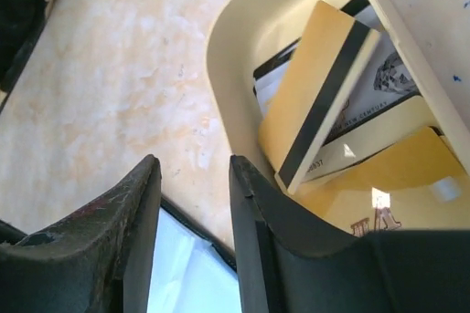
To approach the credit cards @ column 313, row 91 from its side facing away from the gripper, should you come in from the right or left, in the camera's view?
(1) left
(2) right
2
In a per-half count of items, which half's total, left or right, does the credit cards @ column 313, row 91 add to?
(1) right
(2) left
1
